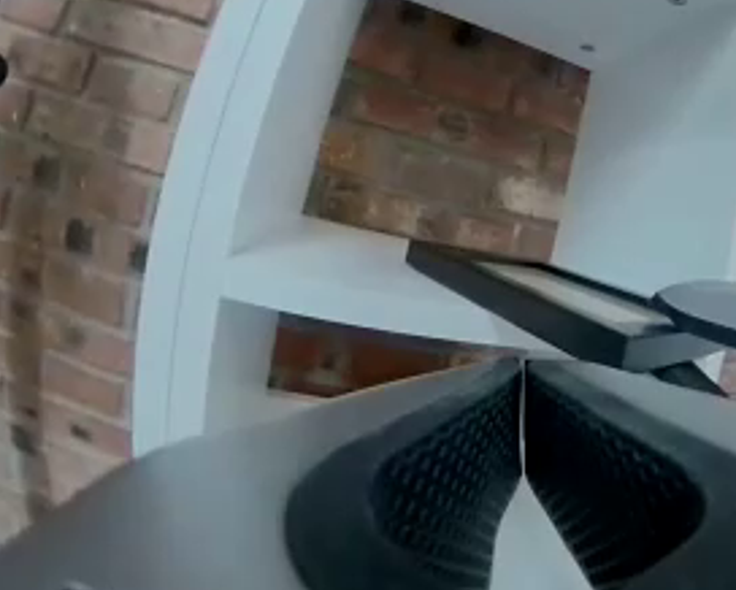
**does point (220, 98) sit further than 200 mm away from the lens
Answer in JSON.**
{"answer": false}

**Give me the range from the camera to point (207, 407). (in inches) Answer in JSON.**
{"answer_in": 8}

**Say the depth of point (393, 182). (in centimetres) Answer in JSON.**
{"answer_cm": 48}

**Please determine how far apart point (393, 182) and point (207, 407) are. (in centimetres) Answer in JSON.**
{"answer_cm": 35}

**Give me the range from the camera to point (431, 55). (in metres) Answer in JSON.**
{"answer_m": 0.44}

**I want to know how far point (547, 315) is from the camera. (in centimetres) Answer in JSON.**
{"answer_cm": 15}

